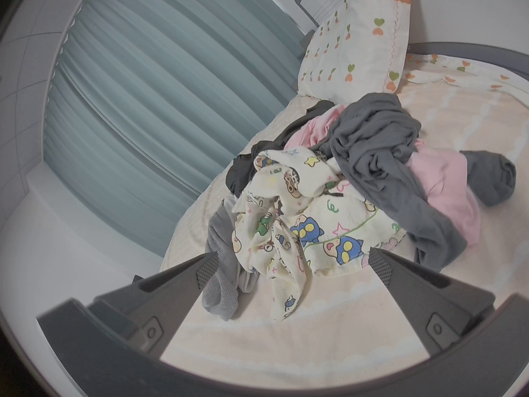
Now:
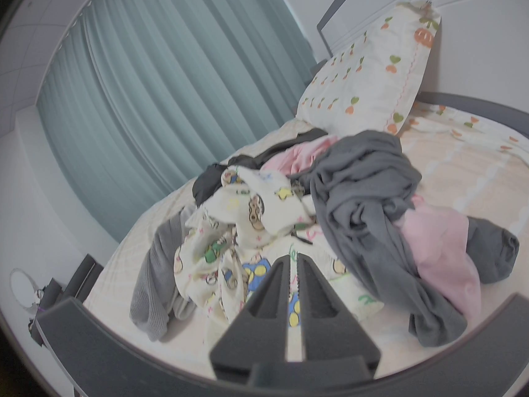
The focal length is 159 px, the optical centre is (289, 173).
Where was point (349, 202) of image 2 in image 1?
[365, 155]
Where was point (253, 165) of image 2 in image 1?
[276, 147]
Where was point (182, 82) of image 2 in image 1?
[179, 91]
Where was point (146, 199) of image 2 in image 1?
[177, 208]
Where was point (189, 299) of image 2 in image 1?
[252, 270]
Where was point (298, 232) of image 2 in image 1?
[330, 189]
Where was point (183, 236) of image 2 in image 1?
[232, 222]
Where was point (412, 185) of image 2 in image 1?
[413, 132]
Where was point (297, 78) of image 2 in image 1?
[289, 55]
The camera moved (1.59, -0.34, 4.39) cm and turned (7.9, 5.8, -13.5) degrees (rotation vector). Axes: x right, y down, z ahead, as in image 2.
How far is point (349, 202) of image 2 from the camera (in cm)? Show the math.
In image 1: (365, 155)
Lens distortion: small
Without the rotation = (365, 155) rotated by (-7.9, -5.8, 13.5) degrees = (346, 193)
Disparity in y = 193 − 202 = -9 px, too small to triangulate
Depth ≈ 13.7 cm
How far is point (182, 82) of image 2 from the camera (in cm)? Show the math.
In image 1: (179, 91)
Lens distortion: too large to triangulate
Depth ≈ 98.1 cm
